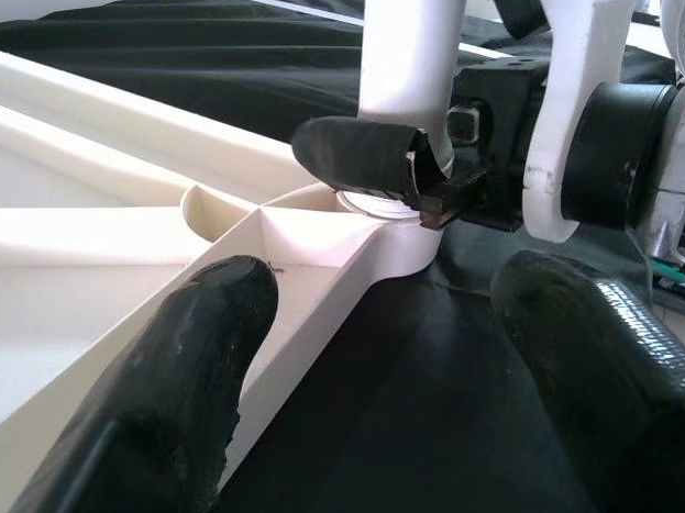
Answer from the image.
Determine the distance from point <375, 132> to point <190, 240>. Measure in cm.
About 9.7 cm, straight-line.
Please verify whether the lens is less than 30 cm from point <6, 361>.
Yes.
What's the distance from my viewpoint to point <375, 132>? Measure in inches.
6.3 in.
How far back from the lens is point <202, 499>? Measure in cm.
6.7 cm from the camera.
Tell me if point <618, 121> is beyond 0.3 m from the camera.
No.
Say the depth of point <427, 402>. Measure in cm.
The camera is 18.4 cm from point <427, 402>.
